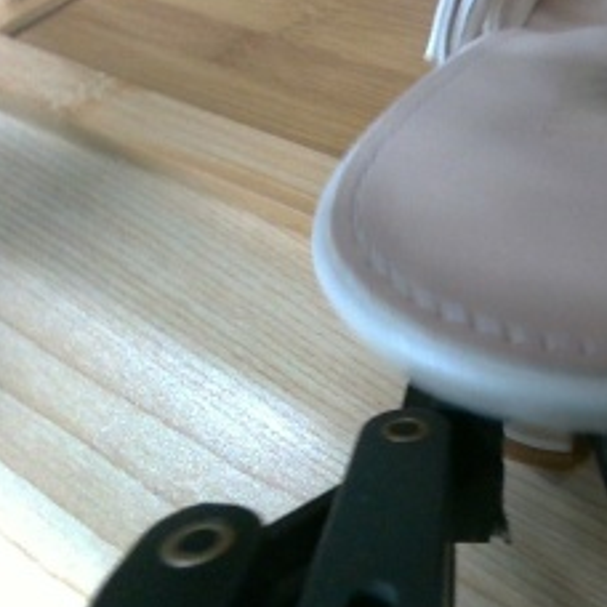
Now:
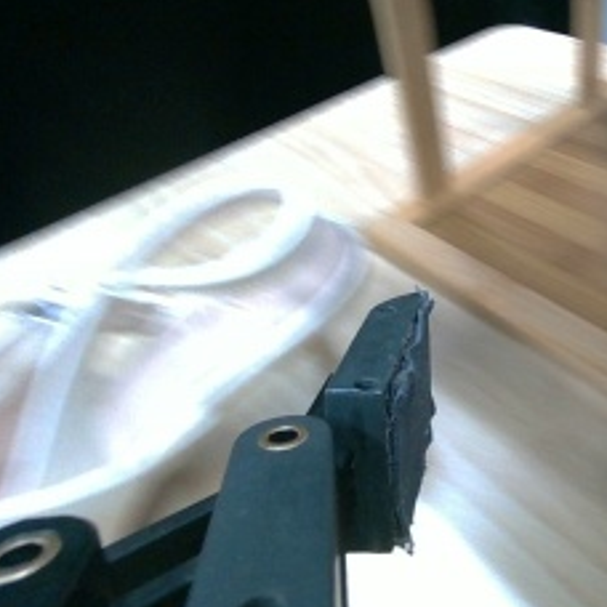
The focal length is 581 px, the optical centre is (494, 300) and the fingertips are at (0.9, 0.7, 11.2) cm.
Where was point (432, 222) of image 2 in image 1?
[23, 26]
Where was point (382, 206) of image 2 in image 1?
out of view
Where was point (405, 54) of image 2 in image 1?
out of view
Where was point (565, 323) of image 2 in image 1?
[204, 129]
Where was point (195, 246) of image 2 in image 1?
out of view
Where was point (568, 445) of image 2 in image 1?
[201, 297]
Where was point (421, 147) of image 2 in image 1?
out of view
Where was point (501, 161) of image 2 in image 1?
out of view
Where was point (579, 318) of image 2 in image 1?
[226, 119]
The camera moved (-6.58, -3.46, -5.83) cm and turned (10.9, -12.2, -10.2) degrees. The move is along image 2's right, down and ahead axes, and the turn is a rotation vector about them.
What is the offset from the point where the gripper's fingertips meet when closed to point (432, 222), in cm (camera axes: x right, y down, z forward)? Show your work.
Same point in image 1: (23, 26)
Lens distortion: small
Corrected for the turn = (23, 26) rotated by (-10.9, 12.2, 10.2) degrees = (258, 121)
Shift in x = 258 − 432 = -174 px
Pixels from centre = 258 − 494 = -236 px
Depth = (focal length × move right − pixels from centre × move ahead) ÷ shift = (581 × (-6.58) − (-236) × (-5.83)) ÷ (-174) = (-3822.98 − 1375.88) ÷ (-174) = -5198.86 ÷ (-174) = 29.9 cm
Right of the camera = (x − centre x) × depth ÷ focal length = (432 − 494) × 29.9 ÷ 581 = -3.2 cm
Down from the camera = (y − centre y) × depth ÷ focal length = (222 − 300) × 29.9 ÷ 581 = -4.0 cm
Offset = (right, down, depth) − fingertips = (-3.2, -4.0, 29.9) − (0.9, 0.7, 11.2) = (-4.1, -4.7, 18.7) cm
If I closed now, would that point be between the fingertips? no
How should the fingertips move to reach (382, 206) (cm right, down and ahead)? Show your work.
Same point in image 1: out of view, so can't triangulate
Depth by eye ≈ 32.6 cm
Right of the camera = (x − centre x) × depth ÷ focal length = (382 − 494) × 32.6 ÷ 581 = -6.3 cm
Down from the camera = (y − centre y) × depth ÷ focal length = (206 − 300) × 32.6 ÷ 581 = -5.3 cm
Offset = (right, down, depth) − fingertips = (-6.3, -5.3, 32.6) − (0.9, 0.7, 11.2) = (-7.2, -6.0, 21.4) cm
If I closed now, would that point be between the fingertips? no
